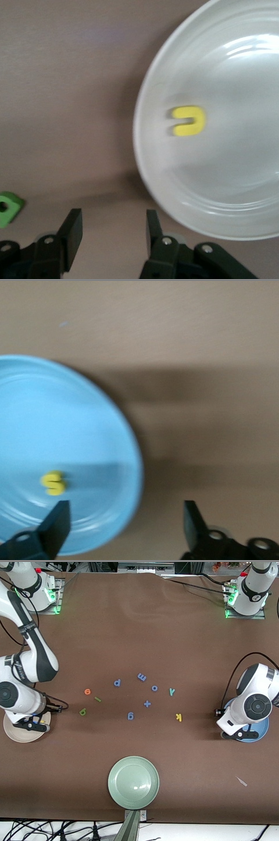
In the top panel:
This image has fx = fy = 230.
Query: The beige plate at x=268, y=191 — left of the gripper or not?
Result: No
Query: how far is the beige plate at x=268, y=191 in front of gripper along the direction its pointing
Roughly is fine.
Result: Approx. 0.04 m
